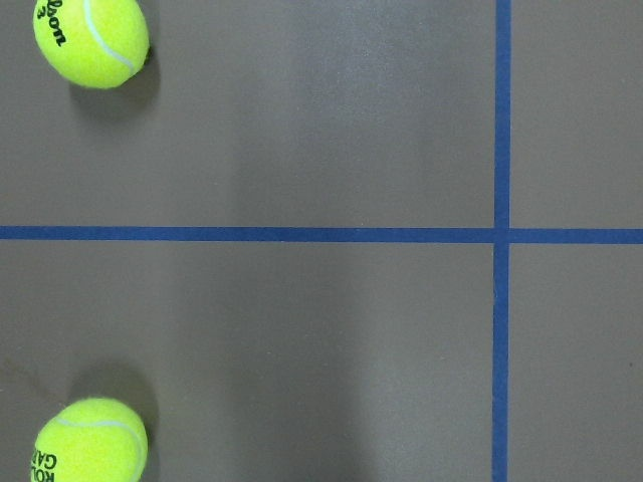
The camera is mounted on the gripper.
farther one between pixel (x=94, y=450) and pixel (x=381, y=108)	pixel (x=381, y=108)
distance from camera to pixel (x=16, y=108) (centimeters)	34.4
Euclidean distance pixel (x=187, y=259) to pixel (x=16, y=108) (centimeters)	17.3
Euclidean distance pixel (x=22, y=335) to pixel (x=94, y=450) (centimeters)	12.2
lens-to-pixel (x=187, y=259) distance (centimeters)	33.2
